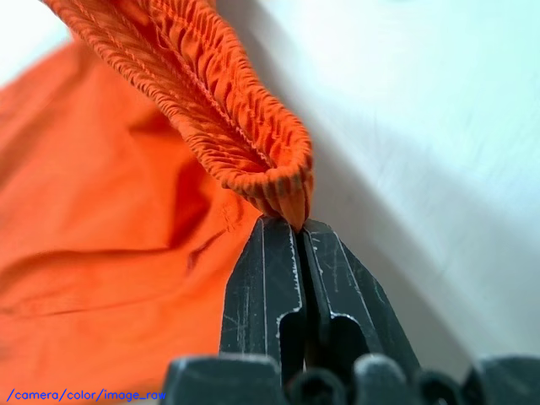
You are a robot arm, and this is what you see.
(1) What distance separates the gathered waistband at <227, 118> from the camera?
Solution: Around 0.105 metres.
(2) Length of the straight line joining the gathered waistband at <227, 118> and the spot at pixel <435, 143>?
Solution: Around 0.074 metres.
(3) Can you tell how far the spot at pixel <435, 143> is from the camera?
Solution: Around 0.121 metres.
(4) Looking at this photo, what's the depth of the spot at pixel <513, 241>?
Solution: Around 0.103 metres.
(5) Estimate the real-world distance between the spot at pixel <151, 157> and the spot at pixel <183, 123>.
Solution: Around 0.062 metres.
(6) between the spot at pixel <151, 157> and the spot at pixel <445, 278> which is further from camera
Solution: The spot at pixel <151, 157>.
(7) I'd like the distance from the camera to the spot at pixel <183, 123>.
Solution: Around 0.101 metres.
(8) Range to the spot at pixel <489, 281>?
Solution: Around 0.102 metres.
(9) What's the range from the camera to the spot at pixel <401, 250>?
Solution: Around 0.114 metres.
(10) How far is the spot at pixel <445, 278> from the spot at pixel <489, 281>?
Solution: Around 0.012 metres.
